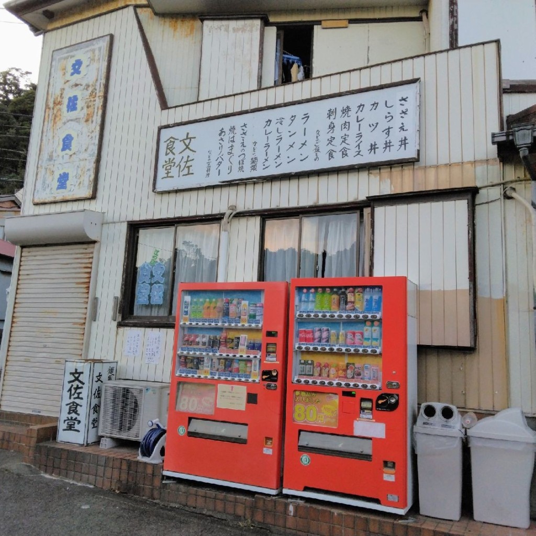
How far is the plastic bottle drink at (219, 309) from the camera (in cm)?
585.2
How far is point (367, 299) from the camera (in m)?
5.049
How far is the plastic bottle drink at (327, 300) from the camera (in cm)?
526.6
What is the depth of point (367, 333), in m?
5.012
